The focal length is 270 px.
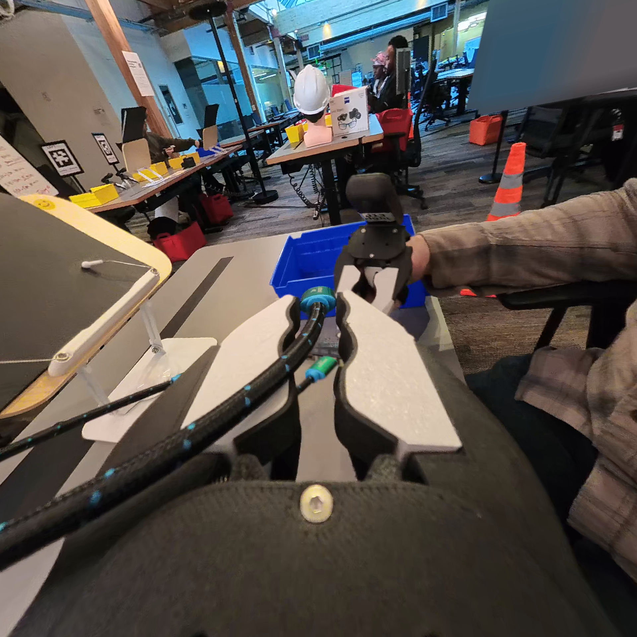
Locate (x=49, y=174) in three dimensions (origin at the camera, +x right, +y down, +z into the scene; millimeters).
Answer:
(-2660, -1426, 2644)

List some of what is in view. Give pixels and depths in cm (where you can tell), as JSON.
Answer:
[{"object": "tilted board", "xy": [52, 292], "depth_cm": 36.2}, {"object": "thin cable", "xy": [85, 418]}, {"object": "green-and-blue HDMI plug", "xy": [316, 294], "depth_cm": 13.4}, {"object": "blue bin", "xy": [311, 255], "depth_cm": 66.2}]

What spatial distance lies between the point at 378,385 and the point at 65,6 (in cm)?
767.0

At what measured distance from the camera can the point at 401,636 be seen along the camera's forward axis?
0.04m

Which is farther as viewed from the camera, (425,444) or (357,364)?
(357,364)

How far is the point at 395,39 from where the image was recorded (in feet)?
8.75

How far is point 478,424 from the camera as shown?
0.07 meters

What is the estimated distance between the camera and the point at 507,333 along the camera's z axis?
126.5cm

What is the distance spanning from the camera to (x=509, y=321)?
131.8cm

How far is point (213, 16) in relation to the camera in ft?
9.03

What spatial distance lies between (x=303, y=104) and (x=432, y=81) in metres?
1.19

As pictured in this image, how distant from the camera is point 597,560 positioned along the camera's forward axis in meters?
0.25

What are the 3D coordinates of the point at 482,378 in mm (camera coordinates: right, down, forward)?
(262, 96, 426)

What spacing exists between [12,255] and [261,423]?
512 millimetres

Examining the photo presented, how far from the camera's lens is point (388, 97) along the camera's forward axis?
254.2cm

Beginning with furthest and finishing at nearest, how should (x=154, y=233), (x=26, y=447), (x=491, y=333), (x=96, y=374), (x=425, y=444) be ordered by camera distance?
1. (x=154, y=233)
2. (x=491, y=333)
3. (x=96, y=374)
4. (x=26, y=447)
5. (x=425, y=444)

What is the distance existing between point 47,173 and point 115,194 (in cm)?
112.2

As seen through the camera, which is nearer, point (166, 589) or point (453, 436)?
point (166, 589)
